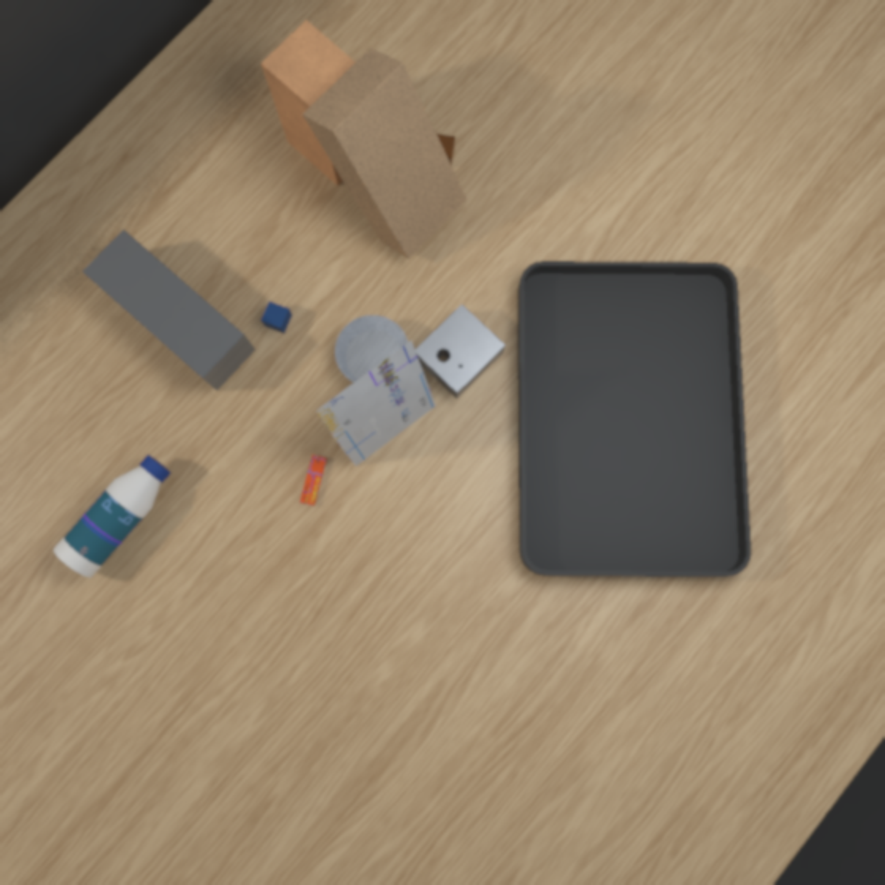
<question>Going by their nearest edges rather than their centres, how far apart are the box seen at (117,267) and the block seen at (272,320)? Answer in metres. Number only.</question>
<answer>0.025</answer>
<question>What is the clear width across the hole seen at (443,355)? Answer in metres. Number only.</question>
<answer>0.015</answer>
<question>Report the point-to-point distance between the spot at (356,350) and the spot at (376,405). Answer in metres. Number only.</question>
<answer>0.120</answer>
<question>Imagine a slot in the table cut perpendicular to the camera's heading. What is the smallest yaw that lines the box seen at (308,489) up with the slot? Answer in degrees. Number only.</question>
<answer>76</answer>
